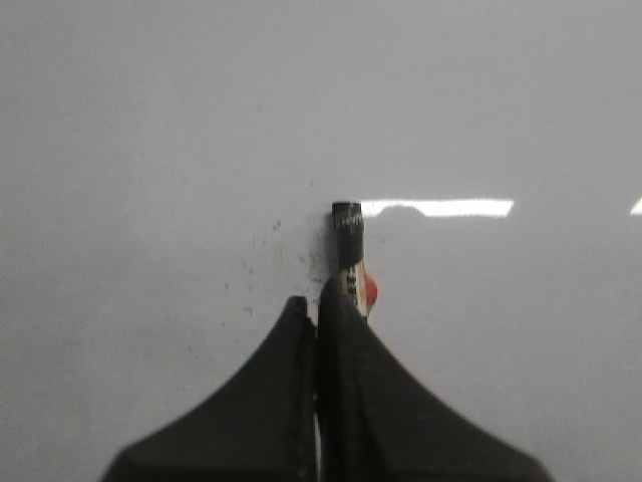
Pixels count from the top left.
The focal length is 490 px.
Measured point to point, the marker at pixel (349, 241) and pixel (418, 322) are 8 centimetres apart.
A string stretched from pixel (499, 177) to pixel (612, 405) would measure 18 centimetres.
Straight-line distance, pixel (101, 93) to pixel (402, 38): 23 centimetres.
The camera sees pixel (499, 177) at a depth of 37 centimetres.
